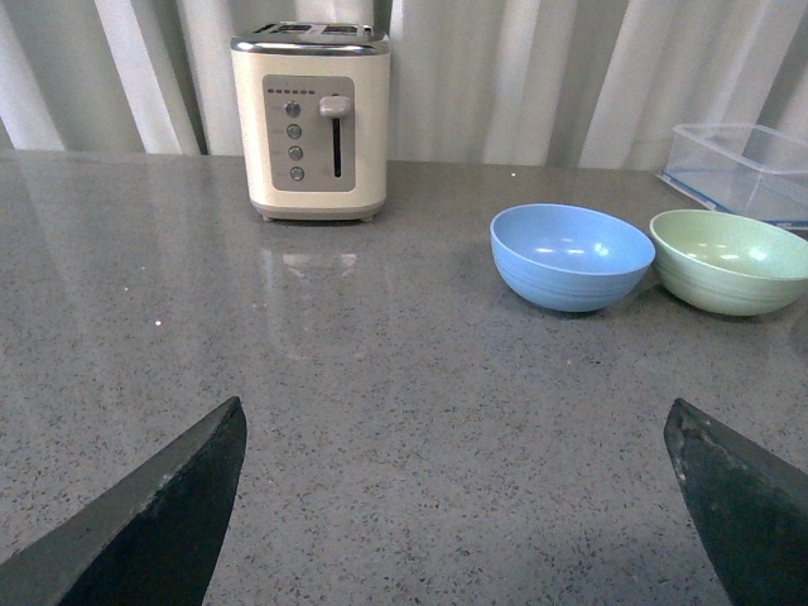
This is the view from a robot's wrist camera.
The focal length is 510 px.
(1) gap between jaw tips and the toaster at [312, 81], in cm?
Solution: 43.8 cm
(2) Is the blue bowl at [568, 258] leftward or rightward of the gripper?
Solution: Right
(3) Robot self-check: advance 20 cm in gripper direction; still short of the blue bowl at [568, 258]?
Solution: Yes
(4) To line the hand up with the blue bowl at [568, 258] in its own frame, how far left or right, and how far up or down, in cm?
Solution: 14.7 cm to the right, 12.5 cm down
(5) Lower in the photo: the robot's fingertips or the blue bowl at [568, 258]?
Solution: The robot's fingertips
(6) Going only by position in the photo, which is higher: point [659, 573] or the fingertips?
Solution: The fingertips
